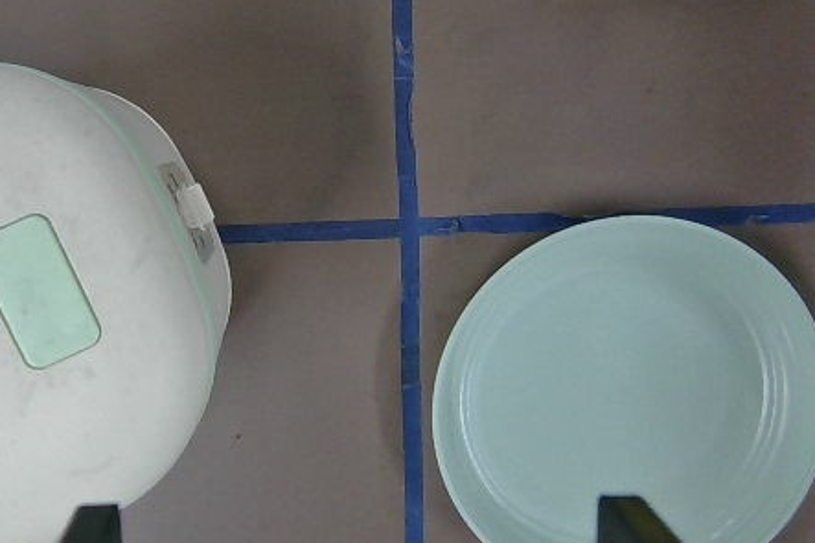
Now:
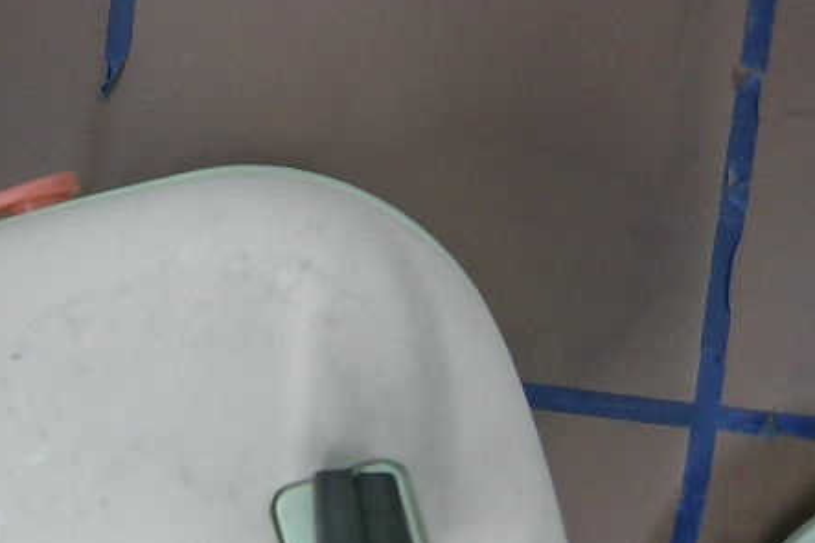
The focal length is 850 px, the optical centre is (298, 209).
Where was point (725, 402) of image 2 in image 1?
[422, 214]
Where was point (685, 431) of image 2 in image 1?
[396, 241]
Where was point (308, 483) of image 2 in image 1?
out of view
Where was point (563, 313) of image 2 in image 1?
[293, 167]
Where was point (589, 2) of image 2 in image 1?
out of view
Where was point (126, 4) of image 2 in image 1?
out of view
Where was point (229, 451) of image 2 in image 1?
out of view
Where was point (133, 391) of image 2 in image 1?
out of view
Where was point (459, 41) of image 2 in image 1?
out of view
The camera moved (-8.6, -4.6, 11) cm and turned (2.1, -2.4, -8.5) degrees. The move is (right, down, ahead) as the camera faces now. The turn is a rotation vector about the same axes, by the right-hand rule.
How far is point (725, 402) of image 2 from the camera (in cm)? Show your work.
Same point in image 1: (422, 214)
Lens distortion: small
Corrected for the turn = (422, 214) rotated by (-2.1, 2.4, 8.5) degrees = (454, 266)
Shift in x = 454 - 725 = -271 px
Pixels from centre = 454 - 298 = 156 px
Depth = (focal length * move right - pixels from centre * move ahead) / shift = (850 * (-8.6) - 156 * 11) / (-271) = (-7310 - 1716) / (-271) = -9026 / (-271) = 33.3 cm
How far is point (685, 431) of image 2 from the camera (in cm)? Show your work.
Same point in image 1: (396, 241)
Lens distortion: small
Corrected for the turn = (396, 241) rotated by (-2.1, 2.4, 8.5) degrees = (424, 289)
Shift in x = 424 - 685 = -261 px
Pixels from centre = 424 - 298 = 126 px
Depth = (focal length * move right - pixels from centre * move ahead) / shift = (850 * (-8.6) - 126 * 11) / (-261) = (-7310 - 1386) / (-261) = -8696 / (-261) = 33.3 cm
